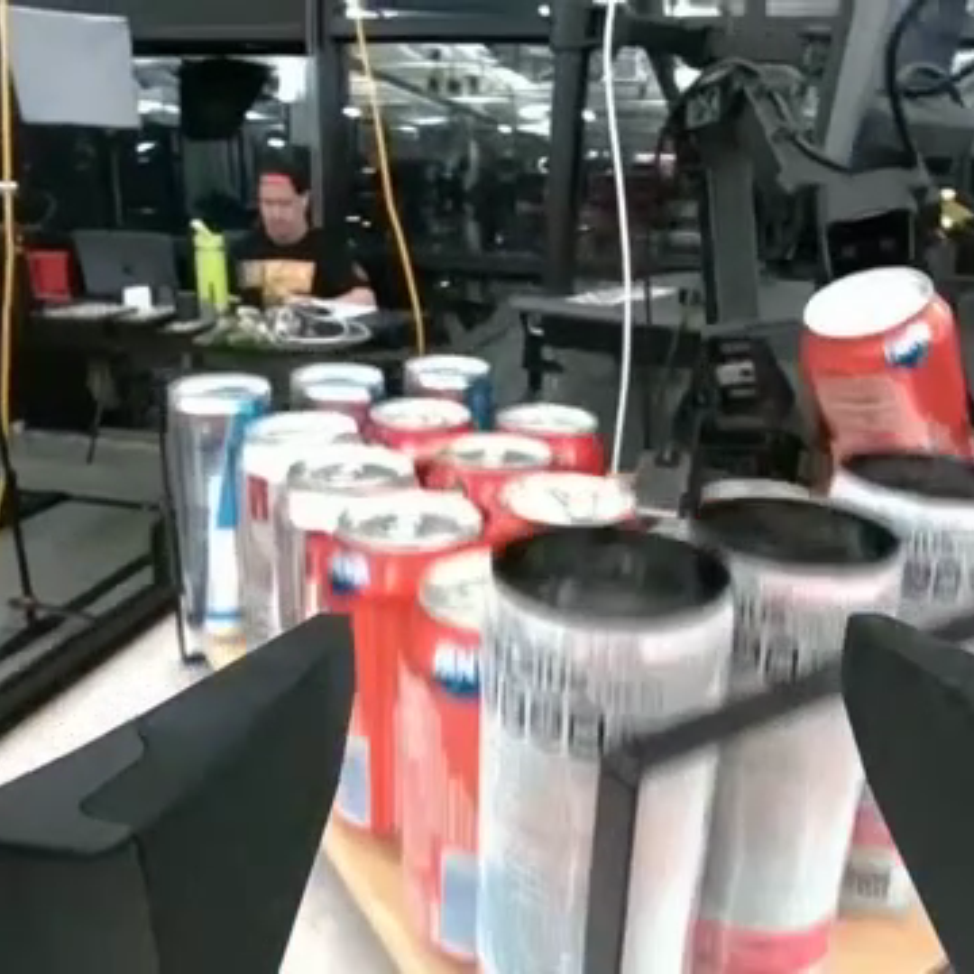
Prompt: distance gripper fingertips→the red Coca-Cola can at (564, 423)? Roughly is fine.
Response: The separation between the fingertips and the red Coca-Cola can at (564, 423) measures 0.34 m.

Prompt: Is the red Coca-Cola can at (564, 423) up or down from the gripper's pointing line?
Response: In the tool frame, pointing straight at the red Coca-Cola can at (564, 423) requires the gripper to move down.

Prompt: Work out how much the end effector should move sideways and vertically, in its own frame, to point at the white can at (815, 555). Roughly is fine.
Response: Aligning the claw with the white can at (815, 555) in the gripper's frame takes 0.06 m to the right and 0.03 m down.

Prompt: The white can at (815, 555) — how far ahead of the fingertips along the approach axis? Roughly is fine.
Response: The forward offset of the white can at (815, 555) from the gripper's fingertips along the tool axis is 0.10 m.

